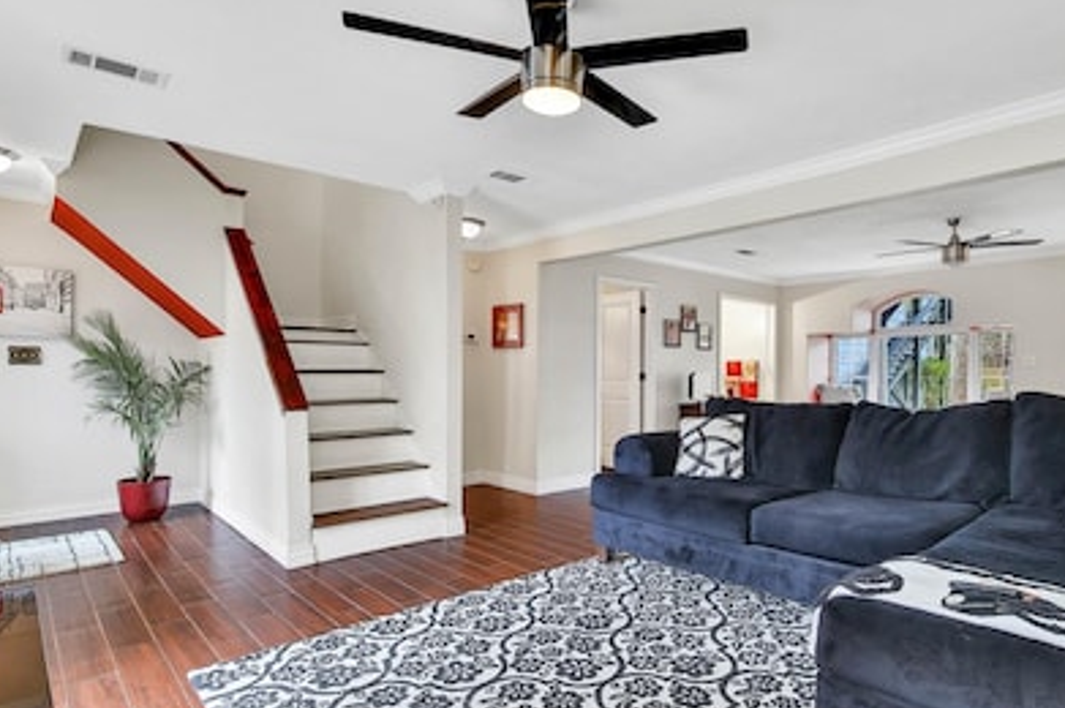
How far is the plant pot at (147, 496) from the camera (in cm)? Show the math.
Edge pixels: (118, 496), (170, 496)
Actual span: about 35.7 cm
Apparent span = 170 - 118 = 52 px
Focal length: about 660 px
Distance from the camera = focal length * actual span / apparent span = 660 * 35.7 / 52 = 453.1 cm
